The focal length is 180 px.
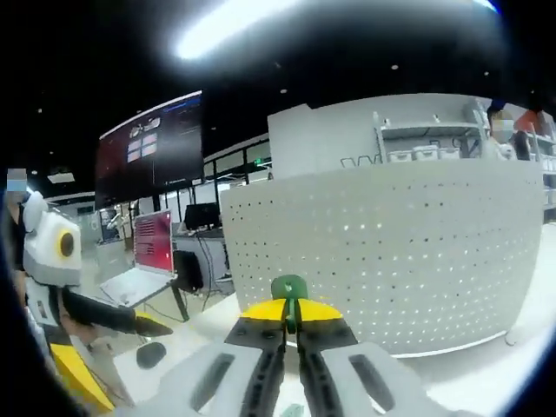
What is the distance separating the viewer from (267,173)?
3.86 metres

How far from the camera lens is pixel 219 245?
2.26 metres

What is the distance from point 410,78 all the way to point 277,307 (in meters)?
3.11

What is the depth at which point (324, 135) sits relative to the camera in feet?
8.79

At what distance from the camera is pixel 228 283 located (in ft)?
7.45

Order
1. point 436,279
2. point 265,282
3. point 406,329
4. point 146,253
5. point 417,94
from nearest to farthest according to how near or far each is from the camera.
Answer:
1. point 436,279
2. point 406,329
3. point 265,282
4. point 146,253
5. point 417,94

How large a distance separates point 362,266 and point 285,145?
2847mm

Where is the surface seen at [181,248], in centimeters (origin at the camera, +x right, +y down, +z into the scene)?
(-172.6, 56.8, 255.2)

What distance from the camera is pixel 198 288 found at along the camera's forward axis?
225.8 centimetres

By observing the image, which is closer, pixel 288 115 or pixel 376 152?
pixel 376 152

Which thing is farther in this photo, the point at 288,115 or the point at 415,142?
the point at 288,115

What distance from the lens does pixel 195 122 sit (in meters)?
0.51

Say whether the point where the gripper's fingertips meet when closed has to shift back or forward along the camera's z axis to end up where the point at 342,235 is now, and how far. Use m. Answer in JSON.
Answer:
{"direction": "forward", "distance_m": 0.149}

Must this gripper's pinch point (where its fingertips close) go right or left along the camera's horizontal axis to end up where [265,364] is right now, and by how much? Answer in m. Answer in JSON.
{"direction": "left", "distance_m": 0.019}

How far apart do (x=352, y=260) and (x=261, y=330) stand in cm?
23.7

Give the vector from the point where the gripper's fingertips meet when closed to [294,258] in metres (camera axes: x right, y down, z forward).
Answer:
(0.000, 0.025, 0.194)

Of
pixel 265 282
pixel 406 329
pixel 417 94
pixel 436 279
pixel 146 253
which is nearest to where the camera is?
pixel 436 279

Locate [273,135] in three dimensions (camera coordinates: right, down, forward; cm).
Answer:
(-26.2, -132.7, 290.7)

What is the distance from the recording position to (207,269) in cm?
230.9

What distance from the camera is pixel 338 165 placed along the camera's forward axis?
2.64 meters

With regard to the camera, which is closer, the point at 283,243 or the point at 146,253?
the point at 283,243

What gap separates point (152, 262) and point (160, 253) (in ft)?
0.28

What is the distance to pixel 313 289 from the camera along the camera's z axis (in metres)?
0.31

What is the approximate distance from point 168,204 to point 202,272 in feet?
13.81

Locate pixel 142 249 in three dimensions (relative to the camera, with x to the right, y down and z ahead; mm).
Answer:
(-658, 163, 619)

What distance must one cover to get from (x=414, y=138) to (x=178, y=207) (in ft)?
20.21

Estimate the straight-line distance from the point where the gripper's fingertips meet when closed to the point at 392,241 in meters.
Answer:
0.18
